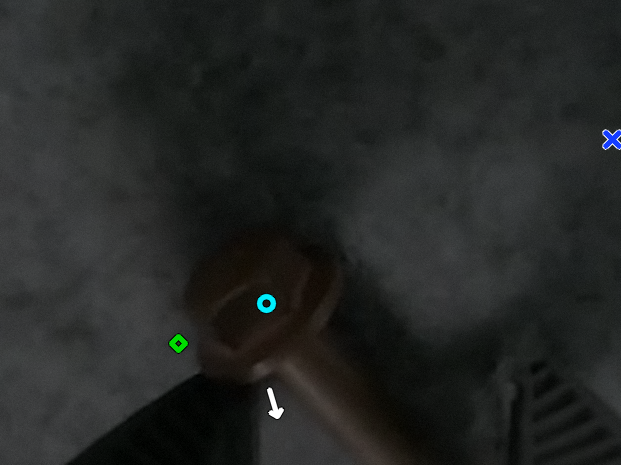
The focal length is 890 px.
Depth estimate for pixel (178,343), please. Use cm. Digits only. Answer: 11.3
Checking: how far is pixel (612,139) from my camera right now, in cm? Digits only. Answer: 9.9
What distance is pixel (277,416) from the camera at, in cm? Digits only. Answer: 11.7
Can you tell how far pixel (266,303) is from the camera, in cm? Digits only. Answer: 10.4
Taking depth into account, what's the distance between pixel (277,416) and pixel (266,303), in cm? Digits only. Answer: 2.0
